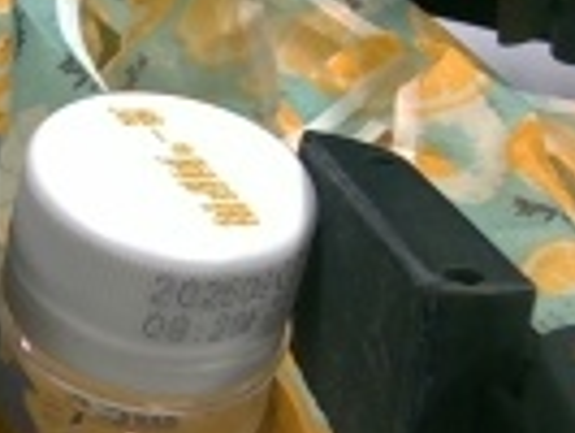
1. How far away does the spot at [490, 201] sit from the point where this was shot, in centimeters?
The spot at [490, 201] sits about 29.7 centimeters away.
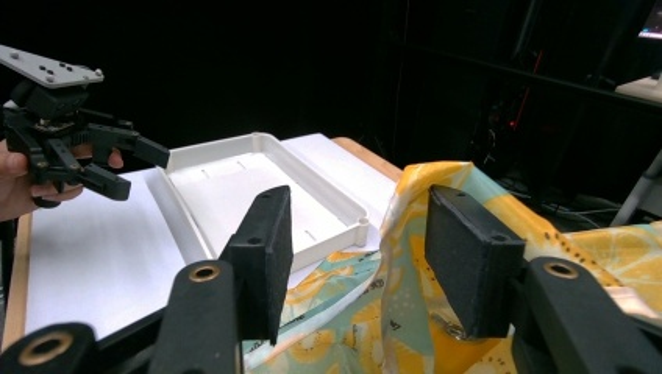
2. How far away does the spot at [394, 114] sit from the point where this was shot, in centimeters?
The spot at [394, 114] sits about 160.2 centimeters away.
